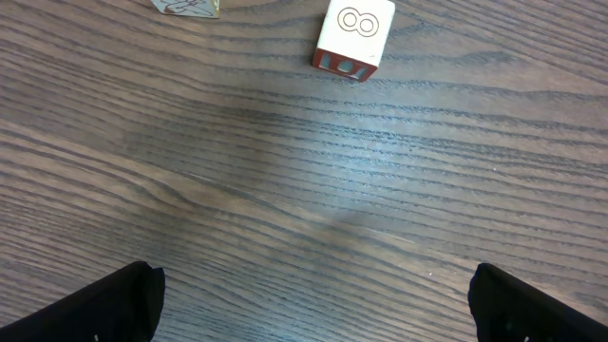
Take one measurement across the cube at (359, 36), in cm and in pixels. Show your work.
Actual size ≈ 3.0 cm
Edge pixels: (323, 25), (385, 44)
Size in pixels = √((385 − 323)² + (44 − 25)²) = 65 px
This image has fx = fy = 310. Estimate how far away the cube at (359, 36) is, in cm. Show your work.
Distance = focal length × actual size ÷ size in pixels = 310 × 3.0 ÷ 65 = 14.3 cm
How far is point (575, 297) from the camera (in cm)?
18.3
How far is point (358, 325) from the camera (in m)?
0.18
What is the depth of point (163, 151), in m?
0.17
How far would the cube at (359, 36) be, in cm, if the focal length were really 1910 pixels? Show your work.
Distance = focal length × actual size ÷ size in pixels = 1910 × 3.0 ÷ 65 = 88.2 cm
